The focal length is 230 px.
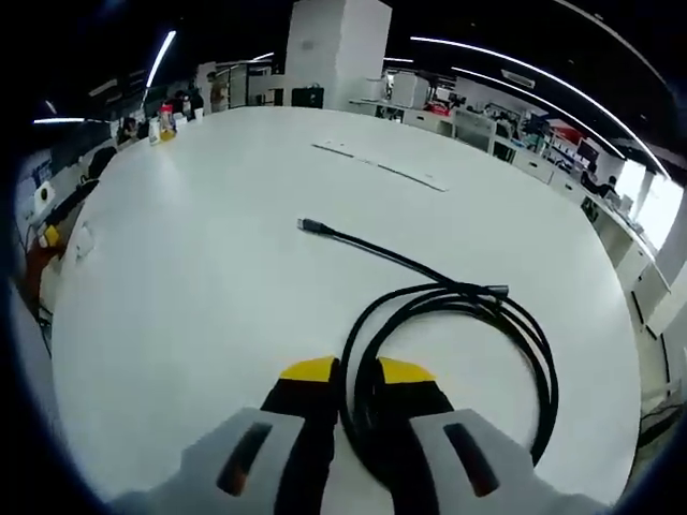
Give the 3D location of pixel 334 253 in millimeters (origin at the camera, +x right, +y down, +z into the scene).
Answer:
(-19, -7, 193)

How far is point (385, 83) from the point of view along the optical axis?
6.867 feet

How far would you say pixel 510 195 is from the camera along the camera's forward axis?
375 mm

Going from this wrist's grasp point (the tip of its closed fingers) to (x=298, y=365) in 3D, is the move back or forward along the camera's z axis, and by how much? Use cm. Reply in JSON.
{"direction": "back", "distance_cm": 2.8}

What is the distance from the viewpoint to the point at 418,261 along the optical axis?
196 millimetres

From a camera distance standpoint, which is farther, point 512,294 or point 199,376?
point 512,294

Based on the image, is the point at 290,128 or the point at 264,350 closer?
the point at 264,350

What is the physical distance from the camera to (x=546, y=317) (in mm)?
157

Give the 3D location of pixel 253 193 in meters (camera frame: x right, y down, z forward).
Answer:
(-0.132, -0.088, 0.262)

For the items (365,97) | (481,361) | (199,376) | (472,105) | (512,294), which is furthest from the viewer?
(472,105)

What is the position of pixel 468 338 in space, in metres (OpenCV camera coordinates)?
(0.080, 0.055, 0.141)

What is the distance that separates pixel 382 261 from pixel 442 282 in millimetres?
54

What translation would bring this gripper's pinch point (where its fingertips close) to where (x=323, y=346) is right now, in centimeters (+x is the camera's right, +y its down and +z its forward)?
(-3.1, -0.4, 0.3)

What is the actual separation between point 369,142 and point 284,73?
136.38 inches

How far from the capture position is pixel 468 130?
1510mm

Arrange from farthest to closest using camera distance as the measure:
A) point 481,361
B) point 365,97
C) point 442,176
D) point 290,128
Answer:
point 365,97 → point 290,128 → point 442,176 → point 481,361

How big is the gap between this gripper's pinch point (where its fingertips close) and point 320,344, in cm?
3.4

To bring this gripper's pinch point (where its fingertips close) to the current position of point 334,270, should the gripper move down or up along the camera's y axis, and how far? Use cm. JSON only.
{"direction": "up", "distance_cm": 4.8}

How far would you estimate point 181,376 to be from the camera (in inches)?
3.81

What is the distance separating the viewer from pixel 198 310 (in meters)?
0.134

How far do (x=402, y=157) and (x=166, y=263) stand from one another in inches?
17.41

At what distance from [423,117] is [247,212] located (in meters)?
2.308

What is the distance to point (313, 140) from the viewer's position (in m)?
0.481

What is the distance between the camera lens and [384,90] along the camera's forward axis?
2.159 m

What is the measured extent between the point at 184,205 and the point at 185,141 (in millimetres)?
639

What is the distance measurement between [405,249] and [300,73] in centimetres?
353.6

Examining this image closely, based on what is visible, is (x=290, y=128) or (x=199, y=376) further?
(x=290, y=128)
